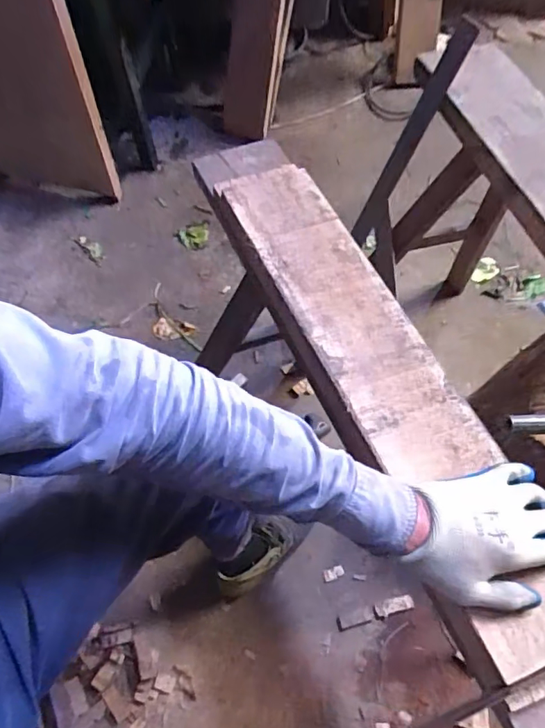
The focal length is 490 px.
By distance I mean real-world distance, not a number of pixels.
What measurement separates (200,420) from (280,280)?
296 millimetres

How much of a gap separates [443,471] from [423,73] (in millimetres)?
722

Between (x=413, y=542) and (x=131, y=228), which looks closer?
(x=413, y=542)

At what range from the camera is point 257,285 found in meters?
0.649

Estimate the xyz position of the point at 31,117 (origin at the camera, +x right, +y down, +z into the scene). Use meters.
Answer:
(-0.578, -0.574, 1.231)

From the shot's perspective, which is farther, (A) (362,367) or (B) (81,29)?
(B) (81,29)

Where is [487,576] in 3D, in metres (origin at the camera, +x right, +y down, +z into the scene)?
(0.179, 0.178, 0.394)

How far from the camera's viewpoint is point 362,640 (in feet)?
2.695

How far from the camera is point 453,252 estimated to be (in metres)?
1.284

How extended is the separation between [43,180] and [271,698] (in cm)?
141.3

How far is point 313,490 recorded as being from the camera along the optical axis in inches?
14.73

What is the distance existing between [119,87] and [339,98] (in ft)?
2.155

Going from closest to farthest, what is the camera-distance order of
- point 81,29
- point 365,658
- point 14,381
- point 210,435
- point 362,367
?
point 14,381 < point 210,435 < point 362,367 < point 365,658 < point 81,29

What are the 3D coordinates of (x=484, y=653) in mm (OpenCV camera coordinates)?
(181, 248, 393)

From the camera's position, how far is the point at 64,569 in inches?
18.71

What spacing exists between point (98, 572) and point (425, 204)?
0.808 metres

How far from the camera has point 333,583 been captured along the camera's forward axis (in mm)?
872

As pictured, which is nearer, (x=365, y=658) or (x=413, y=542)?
(x=413, y=542)

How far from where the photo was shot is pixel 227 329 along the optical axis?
73.7 centimetres

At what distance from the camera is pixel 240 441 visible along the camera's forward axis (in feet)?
1.156

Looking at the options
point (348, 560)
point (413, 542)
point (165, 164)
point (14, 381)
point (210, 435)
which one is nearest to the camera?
point (14, 381)

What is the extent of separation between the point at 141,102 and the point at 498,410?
1174 millimetres

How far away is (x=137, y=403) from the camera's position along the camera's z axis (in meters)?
0.325
